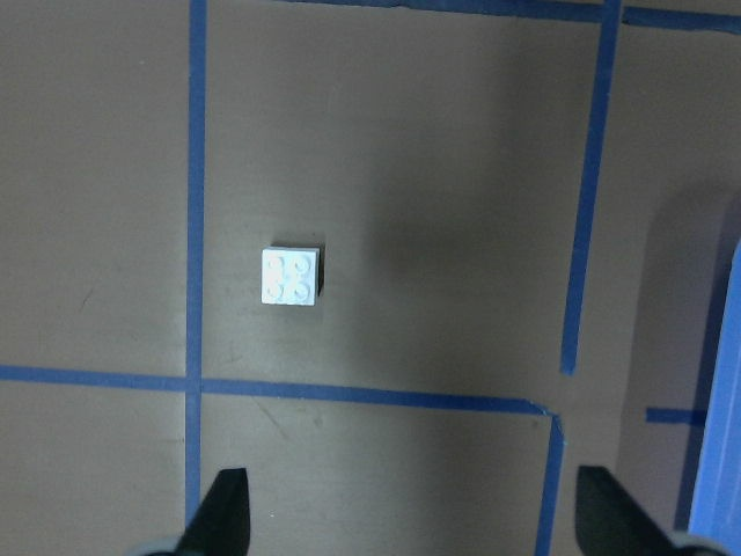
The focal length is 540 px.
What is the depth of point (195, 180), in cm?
33.2
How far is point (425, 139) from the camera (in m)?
0.326
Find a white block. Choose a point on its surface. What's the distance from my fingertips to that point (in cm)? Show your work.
Where the fingertips would meet: at (415, 472), depth ≈ 16.0 cm
White block: at (290, 266), depth ≈ 32.1 cm
Ahead = object depth - fingertip depth = 32.1 - 16.0 = 16.1 cm
Right of the fingertips ≈ -6.2 cm
Down from the fingertips ≈ -6.5 cm
Total distance = √(ahead² + right² + down²) = √(16.1² + (-6.2)² + (-6.5)²) = 18.4 cm
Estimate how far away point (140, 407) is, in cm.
35.6
